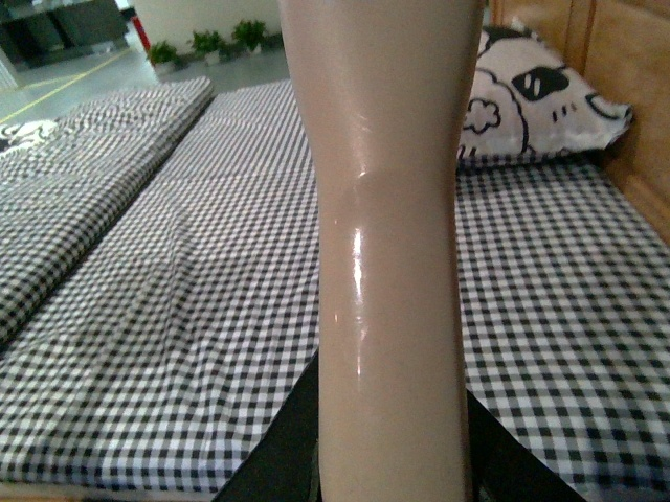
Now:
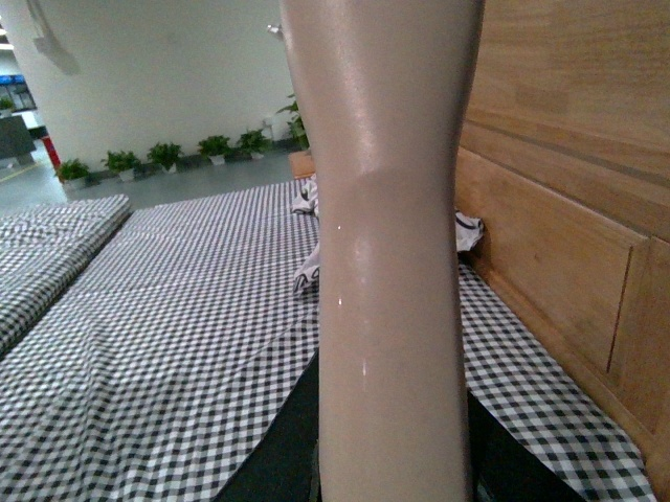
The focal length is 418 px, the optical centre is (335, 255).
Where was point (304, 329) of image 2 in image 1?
hidden
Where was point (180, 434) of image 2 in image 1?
[255, 332]
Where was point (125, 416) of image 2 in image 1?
[203, 308]
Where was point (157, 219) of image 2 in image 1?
[239, 103]
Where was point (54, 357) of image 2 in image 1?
[143, 243]
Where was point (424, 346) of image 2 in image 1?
moved
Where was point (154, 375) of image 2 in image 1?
[232, 270]
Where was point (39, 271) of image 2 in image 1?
[127, 157]
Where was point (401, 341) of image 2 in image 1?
moved
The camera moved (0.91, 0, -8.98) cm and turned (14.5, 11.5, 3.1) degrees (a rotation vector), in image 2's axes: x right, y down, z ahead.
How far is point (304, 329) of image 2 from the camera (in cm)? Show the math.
Match in image 1: hidden, so can't triangulate
Depth by eye ≈ 78.1 cm
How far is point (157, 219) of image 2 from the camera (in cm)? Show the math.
Match in image 1: (239, 103)
Lens distortion: small
Corrected for the turn = (239, 103) rotated by (-14.5, -11.5, -3.1) degrees = (148, 216)
Shift in x = 148 − 157 = -9 px, too small to triangulate
Depth by eye ≈ 143.7 cm
